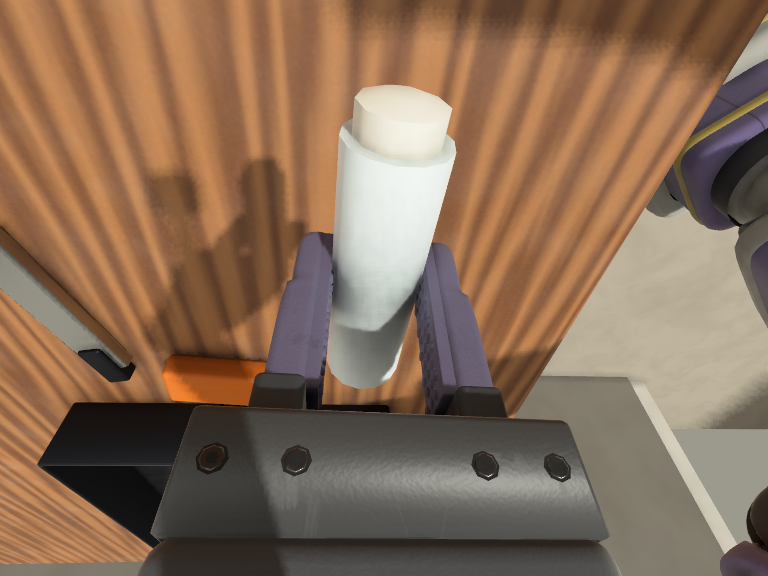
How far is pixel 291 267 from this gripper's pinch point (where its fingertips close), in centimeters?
19.2

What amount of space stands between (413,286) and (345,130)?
0.152ft

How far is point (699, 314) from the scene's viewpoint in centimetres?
168.3

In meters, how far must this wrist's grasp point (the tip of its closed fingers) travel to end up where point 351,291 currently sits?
0.023

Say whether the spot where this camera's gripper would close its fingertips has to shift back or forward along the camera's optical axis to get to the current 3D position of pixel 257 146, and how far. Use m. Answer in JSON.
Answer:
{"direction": "forward", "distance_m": 0.109}

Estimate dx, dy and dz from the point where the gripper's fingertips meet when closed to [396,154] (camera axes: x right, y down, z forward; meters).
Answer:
(0.006, -0.018, -0.047)

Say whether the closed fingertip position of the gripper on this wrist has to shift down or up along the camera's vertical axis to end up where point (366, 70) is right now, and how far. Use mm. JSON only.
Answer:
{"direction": "up", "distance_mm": 108}

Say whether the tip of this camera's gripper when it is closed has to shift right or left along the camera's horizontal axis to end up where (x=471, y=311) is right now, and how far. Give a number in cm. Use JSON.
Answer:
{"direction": "right", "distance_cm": 2.7}

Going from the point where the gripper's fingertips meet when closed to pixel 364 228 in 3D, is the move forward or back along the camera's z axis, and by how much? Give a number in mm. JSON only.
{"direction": "back", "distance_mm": 35}

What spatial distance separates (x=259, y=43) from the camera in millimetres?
201

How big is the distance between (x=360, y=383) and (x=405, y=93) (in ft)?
0.319

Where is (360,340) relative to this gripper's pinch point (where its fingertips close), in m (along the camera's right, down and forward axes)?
(-0.005, 0.027, -0.005)

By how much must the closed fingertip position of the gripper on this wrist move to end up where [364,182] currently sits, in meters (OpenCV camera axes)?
(-0.001, -0.013, -0.044)

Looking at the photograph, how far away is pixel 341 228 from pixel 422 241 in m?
0.021

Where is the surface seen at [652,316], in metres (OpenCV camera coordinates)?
(1.165, 0.124, 1.684)

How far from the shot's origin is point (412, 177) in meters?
0.084

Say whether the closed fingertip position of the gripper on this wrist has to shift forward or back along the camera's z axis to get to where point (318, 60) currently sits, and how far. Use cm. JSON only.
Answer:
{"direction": "forward", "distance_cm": 7.7}

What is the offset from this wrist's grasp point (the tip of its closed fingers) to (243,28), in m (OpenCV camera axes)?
(-0.068, -0.120, 0.066)

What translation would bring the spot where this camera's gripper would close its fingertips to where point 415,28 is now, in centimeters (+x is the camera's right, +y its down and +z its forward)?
(1.9, -12.2, 6.8)

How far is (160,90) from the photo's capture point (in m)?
0.215
